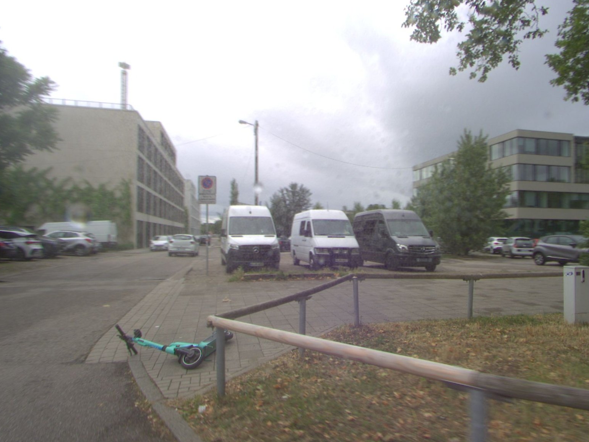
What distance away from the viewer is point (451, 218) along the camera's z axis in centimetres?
2723

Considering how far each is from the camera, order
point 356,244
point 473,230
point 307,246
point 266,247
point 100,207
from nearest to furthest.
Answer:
point 266,247, point 356,244, point 307,246, point 473,230, point 100,207

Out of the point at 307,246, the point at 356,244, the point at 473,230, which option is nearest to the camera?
the point at 356,244

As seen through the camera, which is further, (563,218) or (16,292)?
(563,218)

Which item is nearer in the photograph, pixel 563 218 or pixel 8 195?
pixel 8 195

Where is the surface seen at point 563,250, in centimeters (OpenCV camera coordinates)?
(1343, 141, 1816)

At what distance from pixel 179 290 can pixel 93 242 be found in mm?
19869

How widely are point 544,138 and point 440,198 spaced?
38.5 metres

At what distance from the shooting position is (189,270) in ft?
48.6

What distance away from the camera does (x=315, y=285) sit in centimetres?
1029

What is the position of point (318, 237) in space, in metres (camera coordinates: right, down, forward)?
(0.95, 0.61, 14.54)

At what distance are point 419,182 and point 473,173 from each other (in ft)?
144

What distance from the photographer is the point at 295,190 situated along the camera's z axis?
58741 mm

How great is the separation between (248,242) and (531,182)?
5414cm

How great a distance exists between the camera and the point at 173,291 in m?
9.47

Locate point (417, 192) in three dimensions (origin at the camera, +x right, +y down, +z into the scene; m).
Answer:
(22.83, -5.11, 68.89)

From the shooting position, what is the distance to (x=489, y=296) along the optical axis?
8.76 meters

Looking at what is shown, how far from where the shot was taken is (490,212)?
25.2m

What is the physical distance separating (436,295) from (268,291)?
4.04m

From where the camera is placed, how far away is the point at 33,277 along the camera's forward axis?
40.3 feet

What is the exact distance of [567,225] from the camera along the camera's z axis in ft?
182

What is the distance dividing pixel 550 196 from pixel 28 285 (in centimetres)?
6796

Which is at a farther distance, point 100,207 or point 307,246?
point 100,207
